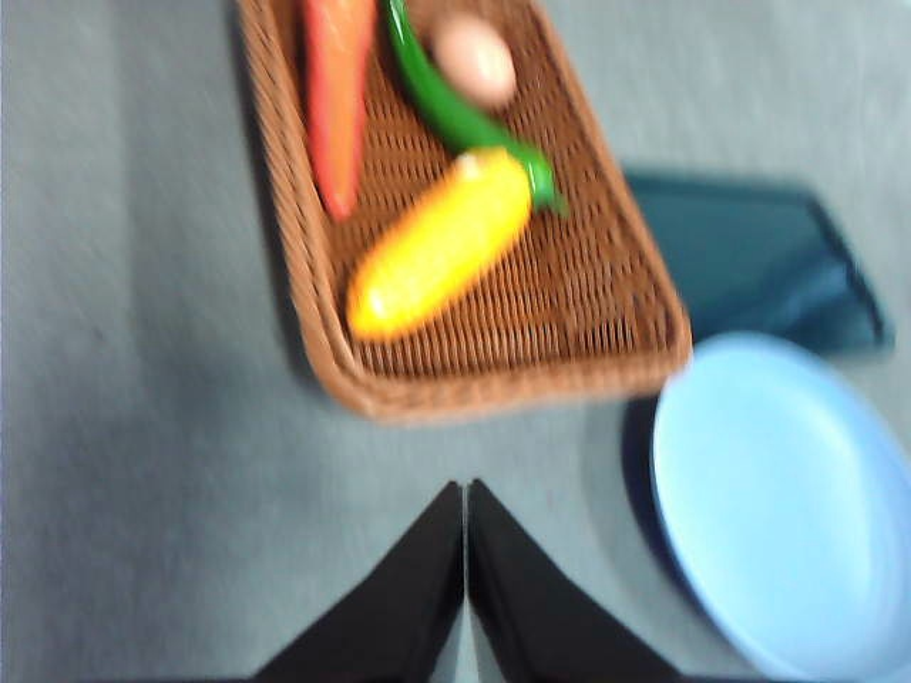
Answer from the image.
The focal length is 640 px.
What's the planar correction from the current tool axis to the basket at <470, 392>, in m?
0.001 m to the right / 0.041 m down
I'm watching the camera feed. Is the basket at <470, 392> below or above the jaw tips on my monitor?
above
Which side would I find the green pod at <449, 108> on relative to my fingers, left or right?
left
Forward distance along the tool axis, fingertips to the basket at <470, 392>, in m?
about 0.135 m
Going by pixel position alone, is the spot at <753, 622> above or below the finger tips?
below
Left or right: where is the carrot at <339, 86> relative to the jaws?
left
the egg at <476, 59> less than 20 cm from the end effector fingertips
no
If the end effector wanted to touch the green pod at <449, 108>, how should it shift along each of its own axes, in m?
0.011 m to the left / 0.066 m up / 0.304 m forward
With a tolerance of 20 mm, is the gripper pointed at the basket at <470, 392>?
no
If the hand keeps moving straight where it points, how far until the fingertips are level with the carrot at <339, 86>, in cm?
about 26.0 cm
